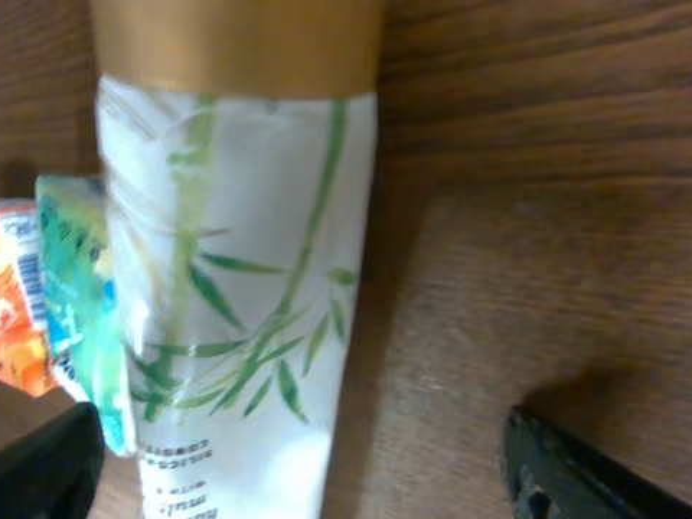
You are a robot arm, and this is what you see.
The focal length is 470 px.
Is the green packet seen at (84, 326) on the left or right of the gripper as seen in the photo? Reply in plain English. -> With the gripper as reference, the green packet seen at (84, 326) sits to the left.
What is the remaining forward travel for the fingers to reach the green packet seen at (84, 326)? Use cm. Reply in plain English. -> The gripper's remaining advance to be level with the green packet seen at (84, 326) is 3.3 centimeters.
